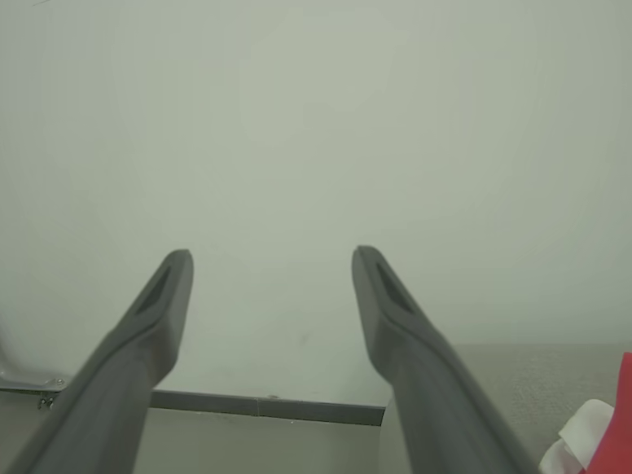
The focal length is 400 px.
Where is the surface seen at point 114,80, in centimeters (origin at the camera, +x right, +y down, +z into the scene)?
(-35.4, -27.9, 67.0)

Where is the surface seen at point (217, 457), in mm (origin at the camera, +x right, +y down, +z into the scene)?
(-192, 438, 768)

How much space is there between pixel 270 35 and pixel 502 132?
1.255ft

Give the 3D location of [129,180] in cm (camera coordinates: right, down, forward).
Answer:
(-35.4, -10.9, 73.0)

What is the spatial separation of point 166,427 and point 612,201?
0.917 m

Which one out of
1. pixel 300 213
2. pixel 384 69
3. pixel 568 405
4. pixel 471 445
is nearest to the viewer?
pixel 471 445

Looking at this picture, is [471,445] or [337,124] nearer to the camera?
[471,445]

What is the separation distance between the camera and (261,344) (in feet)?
2.703

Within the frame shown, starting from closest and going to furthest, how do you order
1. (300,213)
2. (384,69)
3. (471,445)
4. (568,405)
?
(471,445), (568,405), (384,69), (300,213)

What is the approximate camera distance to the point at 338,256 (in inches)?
29.36

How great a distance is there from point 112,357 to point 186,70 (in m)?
0.684

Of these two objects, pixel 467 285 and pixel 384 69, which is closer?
pixel 384 69

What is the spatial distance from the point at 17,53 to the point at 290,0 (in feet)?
1.671

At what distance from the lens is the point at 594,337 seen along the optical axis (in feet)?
2.487

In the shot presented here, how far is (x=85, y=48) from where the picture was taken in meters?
0.655

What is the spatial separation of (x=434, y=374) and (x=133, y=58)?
0.746 meters

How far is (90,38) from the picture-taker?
648 mm

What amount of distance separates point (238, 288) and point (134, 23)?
50.6 cm

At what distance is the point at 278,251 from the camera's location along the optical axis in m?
0.752

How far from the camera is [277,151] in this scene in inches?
27.25

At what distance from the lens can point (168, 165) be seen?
71.4 cm

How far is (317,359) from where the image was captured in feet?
2.706

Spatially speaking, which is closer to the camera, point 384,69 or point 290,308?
point 384,69
